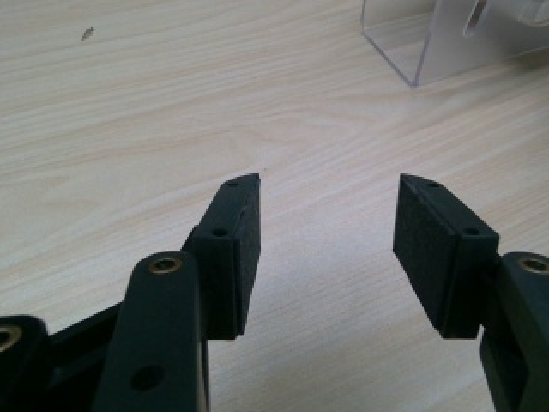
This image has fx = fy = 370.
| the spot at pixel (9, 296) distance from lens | 6.2 inches |
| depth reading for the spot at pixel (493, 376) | 2.7 inches |
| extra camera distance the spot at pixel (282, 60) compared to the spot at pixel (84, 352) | 6.6 inches |
